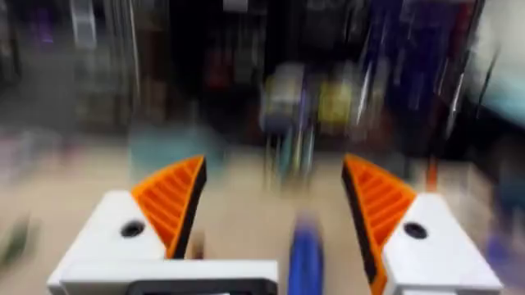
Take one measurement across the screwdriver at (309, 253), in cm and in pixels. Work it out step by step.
True size ≈ 5.3 cm
Opposite edges: (290, 253), (323, 254)
Apparent size = sqrt((323 - 290)^2 + (254 - 253)^2) = 33 px
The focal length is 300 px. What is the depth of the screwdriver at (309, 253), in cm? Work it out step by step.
Depth = focal length * true size / apparent size = 300 * 5.3 / 33 = 48.2 cm
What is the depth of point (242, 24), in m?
2.107
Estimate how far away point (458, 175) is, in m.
0.778
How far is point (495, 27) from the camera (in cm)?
145.1
